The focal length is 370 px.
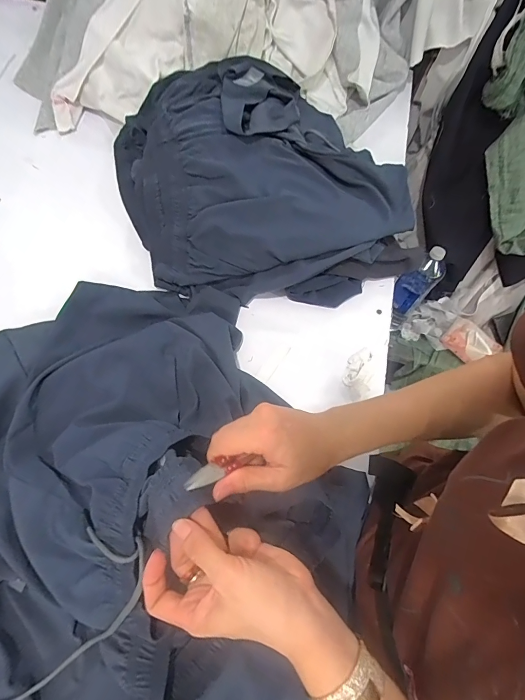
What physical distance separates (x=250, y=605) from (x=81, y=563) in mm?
210

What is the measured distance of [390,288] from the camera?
1.963 feet

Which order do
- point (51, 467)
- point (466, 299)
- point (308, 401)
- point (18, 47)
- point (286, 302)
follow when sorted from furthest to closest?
point (466, 299), point (18, 47), point (286, 302), point (308, 401), point (51, 467)

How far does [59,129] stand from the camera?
2.170 ft

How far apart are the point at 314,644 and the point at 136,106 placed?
0.783 metres

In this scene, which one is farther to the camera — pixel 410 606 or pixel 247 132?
pixel 247 132

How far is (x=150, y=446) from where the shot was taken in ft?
1.183

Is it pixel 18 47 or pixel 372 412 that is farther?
pixel 18 47

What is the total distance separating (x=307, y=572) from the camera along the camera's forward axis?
0.278 meters

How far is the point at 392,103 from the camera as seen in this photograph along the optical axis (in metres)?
0.733

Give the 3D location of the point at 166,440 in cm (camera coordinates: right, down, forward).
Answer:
(-9.4, 8.9, 35.9)

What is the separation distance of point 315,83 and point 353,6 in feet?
0.411

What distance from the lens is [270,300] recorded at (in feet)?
1.886

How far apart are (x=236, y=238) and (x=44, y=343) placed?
29.7 cm

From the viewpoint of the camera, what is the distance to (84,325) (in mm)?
516

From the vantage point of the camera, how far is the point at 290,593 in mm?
249

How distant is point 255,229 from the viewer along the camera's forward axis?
20.45 inches

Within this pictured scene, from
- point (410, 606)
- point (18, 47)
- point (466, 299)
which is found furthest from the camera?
point (466, 299)

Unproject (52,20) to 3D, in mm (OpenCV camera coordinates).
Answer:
(-411, -647, 719)

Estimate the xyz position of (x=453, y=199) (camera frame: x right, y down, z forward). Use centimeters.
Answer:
(43.1, -33.9, 82.7)

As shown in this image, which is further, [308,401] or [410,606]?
[308,401]

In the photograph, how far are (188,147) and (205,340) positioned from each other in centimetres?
29.2

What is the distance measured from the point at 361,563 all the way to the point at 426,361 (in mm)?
793
